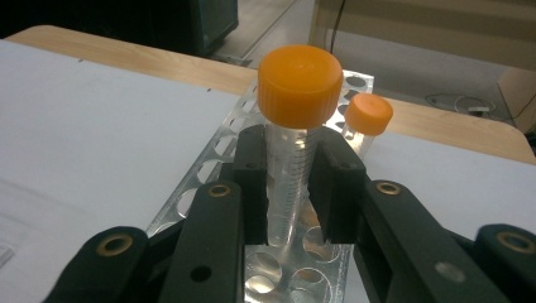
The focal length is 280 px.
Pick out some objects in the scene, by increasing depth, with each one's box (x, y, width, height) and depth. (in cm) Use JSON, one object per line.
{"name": "clear plastic piece", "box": [147, 71, 226, 232], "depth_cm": 12.6}
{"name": "black cabinet", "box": [0, 0, 238, 56], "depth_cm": 141.1}

